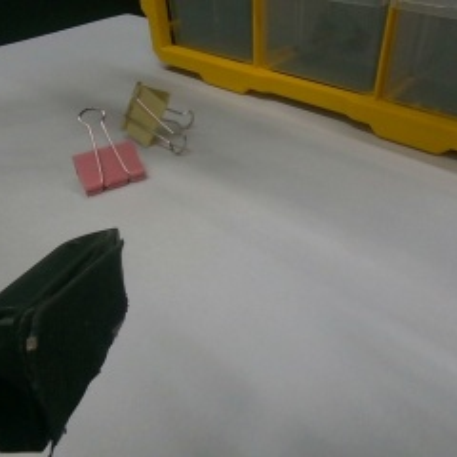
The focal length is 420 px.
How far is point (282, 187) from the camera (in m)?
0.279
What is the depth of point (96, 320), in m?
0.079
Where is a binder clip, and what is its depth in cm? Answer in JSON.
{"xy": [147, 128], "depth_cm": 31.3}
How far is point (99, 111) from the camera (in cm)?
37.4
